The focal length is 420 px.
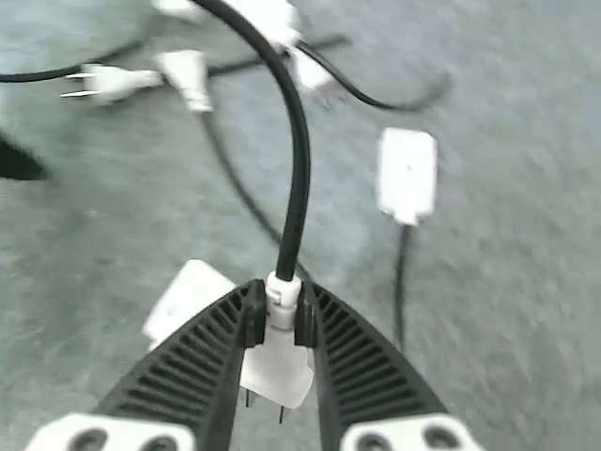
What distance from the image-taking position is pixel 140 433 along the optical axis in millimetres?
73

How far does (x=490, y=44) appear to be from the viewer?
300 mm

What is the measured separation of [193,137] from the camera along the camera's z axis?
0.893ft

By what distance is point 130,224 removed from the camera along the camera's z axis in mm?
260

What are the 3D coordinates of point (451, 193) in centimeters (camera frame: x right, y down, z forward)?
(9.3, -2.2, 27.9)

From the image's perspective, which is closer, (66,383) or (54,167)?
(66,383)

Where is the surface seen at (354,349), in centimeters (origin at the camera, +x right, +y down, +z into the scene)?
(1.1, 2.9, 10.1)

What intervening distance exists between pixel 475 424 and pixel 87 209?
0.27m

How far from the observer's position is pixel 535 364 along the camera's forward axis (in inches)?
10.39

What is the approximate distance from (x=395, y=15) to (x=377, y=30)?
0.72 inches

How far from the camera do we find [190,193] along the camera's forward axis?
0.27 meters

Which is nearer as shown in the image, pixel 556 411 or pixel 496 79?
pixel 556 411

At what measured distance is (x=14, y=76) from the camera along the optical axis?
256mm

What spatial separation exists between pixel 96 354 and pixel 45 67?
18.5cm

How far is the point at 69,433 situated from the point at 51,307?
0.690 feet

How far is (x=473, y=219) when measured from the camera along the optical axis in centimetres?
27.7

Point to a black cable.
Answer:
(298, 160)

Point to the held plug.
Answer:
(273,361)

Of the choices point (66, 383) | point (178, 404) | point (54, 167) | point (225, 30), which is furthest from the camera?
point (225, 30)
